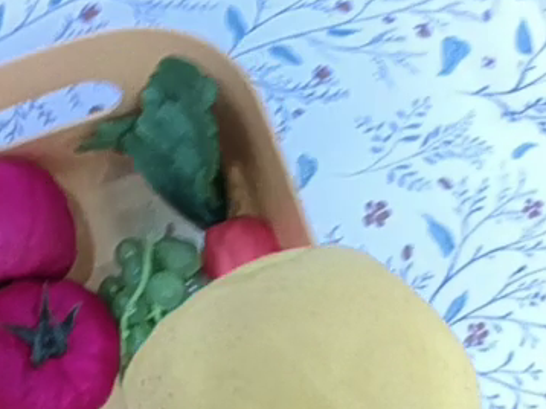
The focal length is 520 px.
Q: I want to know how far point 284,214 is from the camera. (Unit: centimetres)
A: ~22 cm
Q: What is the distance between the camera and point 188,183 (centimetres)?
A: ~26 cm
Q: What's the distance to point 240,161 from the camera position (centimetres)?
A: ~26 cm
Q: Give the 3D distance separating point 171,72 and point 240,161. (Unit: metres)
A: ~0.06 m
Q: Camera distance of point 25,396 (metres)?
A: ~0.21 m
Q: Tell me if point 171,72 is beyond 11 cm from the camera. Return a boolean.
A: True
